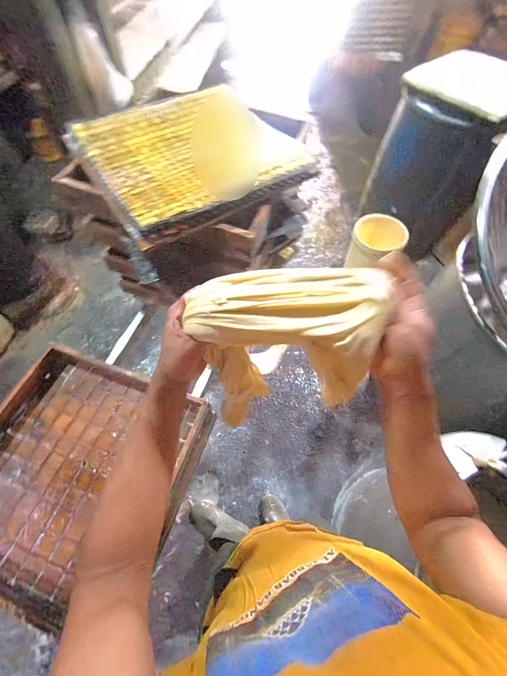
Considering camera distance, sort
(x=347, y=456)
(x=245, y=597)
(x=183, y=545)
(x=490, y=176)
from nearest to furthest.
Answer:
(x=245, y=597) → (x=490, y=176) → (x=183, y=545) → (x=347, y=456)

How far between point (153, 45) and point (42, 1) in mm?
642

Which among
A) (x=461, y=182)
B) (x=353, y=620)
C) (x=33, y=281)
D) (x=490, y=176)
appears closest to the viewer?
(x=353, y=620)

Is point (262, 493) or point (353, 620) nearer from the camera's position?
point (353, 620)

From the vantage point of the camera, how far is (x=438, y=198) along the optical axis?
1668 mm

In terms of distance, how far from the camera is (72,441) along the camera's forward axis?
77.6cm

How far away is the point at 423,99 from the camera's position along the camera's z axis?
4.441ft

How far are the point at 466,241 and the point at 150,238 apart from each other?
1034 mm

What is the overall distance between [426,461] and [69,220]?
2.521 meters

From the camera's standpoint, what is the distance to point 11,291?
1.621m

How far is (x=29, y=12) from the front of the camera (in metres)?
1.028

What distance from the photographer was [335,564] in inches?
12.62

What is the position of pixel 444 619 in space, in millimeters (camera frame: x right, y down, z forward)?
(149, 219, 209)

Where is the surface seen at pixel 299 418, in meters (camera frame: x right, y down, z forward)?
(0.254, 0.443, 1.475)

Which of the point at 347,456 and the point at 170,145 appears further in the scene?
the point at 347,456

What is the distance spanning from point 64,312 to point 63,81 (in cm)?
121.6

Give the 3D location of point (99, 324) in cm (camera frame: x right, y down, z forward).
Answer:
(-103.5, -9.2, 180.6)

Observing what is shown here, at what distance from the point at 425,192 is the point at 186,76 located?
1932mm

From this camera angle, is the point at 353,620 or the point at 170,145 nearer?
the point at 353,620

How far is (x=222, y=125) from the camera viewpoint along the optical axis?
757mm

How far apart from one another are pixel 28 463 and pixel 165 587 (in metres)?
0.757

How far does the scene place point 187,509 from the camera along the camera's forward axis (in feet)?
4.059

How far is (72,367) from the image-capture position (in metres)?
0.891
